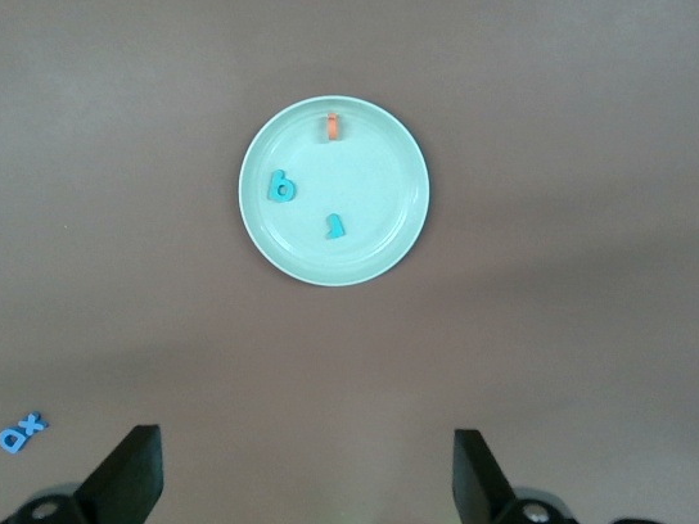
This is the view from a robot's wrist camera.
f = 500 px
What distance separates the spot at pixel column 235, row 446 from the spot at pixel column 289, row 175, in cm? 35 centimeters
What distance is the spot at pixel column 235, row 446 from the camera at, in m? 0.63 meters
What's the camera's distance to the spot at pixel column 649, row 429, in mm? 630 millimeters
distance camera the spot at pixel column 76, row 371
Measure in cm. 59 centimeters
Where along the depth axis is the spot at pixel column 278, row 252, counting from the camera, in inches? 21 inches
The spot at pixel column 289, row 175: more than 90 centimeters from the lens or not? nope
